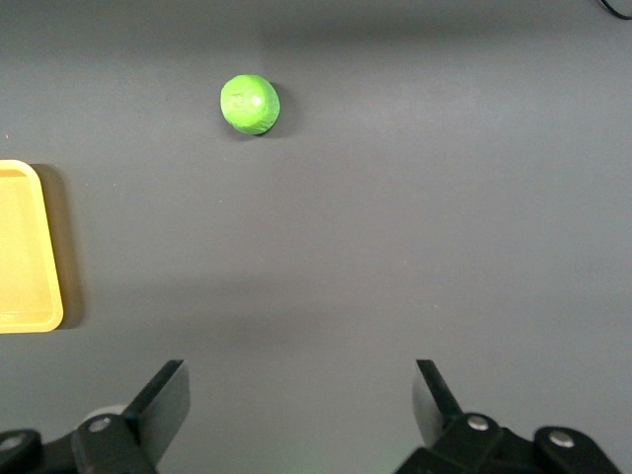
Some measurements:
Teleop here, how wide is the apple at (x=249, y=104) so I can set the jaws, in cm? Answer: 8.0 centimeters
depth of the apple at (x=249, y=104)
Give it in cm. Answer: 47.6 centimeters
